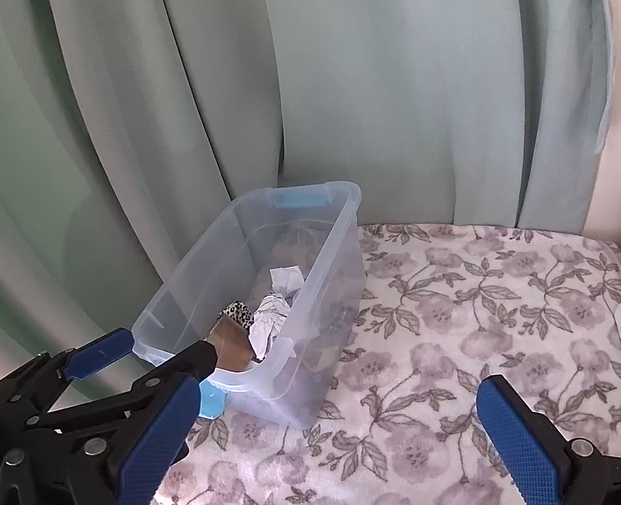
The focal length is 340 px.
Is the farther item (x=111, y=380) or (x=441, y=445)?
(x=111, y=380)

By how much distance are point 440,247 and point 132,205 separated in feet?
1.55

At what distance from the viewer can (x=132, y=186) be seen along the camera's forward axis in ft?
1.27

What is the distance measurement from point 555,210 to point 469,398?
0.34 meters

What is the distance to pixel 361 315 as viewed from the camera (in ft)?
1.55

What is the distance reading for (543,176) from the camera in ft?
1.29

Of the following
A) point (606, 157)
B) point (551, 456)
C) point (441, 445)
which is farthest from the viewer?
point (606, 157)

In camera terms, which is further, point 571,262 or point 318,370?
point 571,262

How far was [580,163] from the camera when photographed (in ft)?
1.18

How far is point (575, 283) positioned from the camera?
37.7 cm

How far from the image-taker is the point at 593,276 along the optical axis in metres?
0.37

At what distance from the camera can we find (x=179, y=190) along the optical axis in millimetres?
466

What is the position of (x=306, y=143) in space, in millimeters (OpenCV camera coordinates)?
(-8, -169, 499)

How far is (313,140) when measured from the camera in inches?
19.33

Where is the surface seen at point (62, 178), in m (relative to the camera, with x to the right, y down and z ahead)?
(-0.345, -0.109, 0.359)

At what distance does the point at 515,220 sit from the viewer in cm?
47.4

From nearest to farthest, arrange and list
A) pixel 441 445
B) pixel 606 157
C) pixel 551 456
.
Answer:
pixel 551 456 < pixel 441 445 < pixel 606 157

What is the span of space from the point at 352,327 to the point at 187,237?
289 millimetres

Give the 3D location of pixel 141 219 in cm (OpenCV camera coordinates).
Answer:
(-22.9, -4.8, 41.0)

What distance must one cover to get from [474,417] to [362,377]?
0.15m

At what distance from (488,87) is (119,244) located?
1.835ft

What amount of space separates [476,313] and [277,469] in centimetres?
32.4
